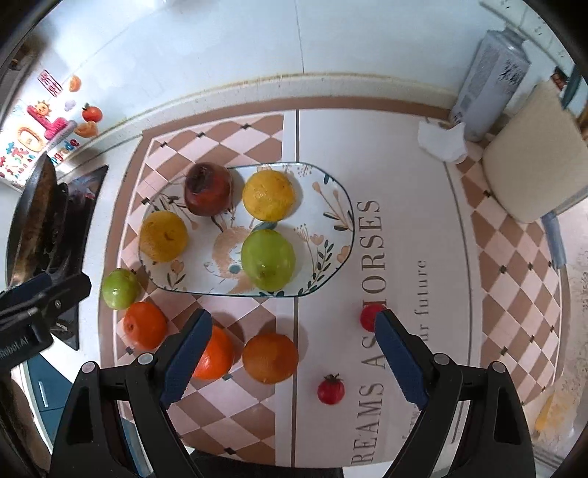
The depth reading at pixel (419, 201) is 0.262 m.
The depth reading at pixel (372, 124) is 0.302 m.
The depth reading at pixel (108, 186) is 0.343 m.
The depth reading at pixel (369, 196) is 0.271 m.
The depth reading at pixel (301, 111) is 0.321 m.
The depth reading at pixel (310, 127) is 0.310 m.
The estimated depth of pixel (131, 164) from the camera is 0.345 m.
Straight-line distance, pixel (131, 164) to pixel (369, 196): 0.436 m.
